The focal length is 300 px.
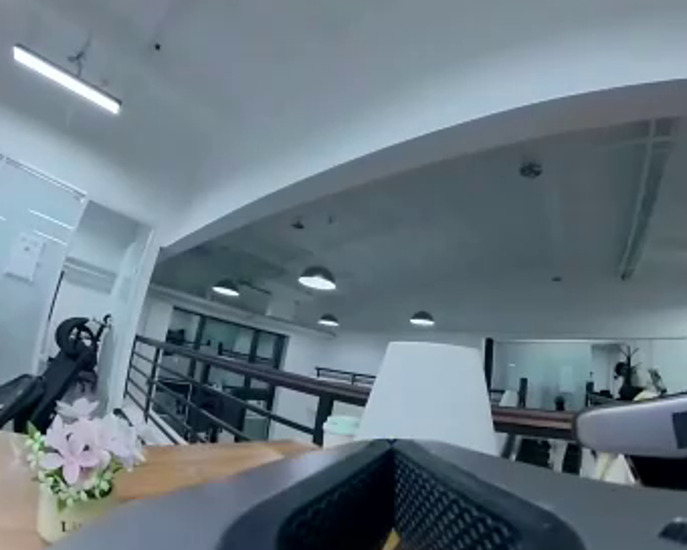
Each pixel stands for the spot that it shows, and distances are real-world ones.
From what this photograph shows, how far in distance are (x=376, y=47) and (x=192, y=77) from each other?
7.248 ft

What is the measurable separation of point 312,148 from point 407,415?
200.3cm

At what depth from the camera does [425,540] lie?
0.232 ft

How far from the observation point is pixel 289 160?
2196 millimetres

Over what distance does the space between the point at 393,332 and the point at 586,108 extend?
5300 mm

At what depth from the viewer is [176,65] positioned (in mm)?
2842

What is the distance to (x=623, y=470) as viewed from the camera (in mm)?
467

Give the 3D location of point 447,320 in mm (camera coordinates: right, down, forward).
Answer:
(1985, 877, 5563)

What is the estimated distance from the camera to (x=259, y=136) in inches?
109.33

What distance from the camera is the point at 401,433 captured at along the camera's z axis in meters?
0.333

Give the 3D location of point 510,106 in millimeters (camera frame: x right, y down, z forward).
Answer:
(683, -737, 1086)

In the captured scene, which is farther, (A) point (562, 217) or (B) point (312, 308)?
(B) point (312, 308)

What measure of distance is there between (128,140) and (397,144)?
353.3 centimetres

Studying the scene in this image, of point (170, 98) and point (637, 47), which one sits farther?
point (170, 98)

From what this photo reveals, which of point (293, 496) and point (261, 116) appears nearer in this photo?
point (293, 496)

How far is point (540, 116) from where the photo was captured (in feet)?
3.408

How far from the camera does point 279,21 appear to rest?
7.609 ft

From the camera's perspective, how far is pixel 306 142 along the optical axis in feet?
7.005

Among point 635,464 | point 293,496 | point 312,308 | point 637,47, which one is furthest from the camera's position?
point 312,308

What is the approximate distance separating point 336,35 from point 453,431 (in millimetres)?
3089

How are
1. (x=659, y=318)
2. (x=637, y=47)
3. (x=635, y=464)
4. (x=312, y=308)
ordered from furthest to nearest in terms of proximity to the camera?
(x=312, y=308) > (x=659, y=318) > (x=637, y=47) > (x=635, y=464)

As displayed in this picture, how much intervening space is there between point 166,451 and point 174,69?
374.9 cm

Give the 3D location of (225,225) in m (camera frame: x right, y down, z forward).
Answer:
(-1.120, -0.468, 2.850)
